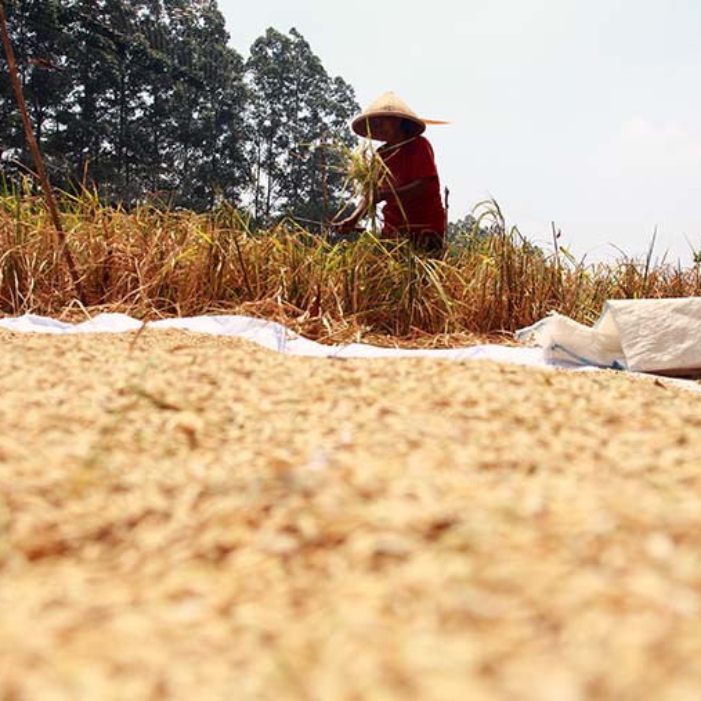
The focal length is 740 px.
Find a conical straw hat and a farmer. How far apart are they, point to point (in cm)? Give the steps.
Conical straw hat: pixel (389, 109), depth: about 313.1 cm
Farmer: pixel (403, 177), depth: about 313.1 cm
Gap in the image plane: about 29.3 cm
Depth gap = 313.1 - 313.1 = 0.0 cm
Straight-line distance = sqrt(gap in the image plane^2 + depth gap^2) = sqrt(29.3^2 + 0.0^2) = 29.3 cm
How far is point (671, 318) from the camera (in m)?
2.060
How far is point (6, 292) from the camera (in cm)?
246.6
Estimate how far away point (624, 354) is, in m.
2.125
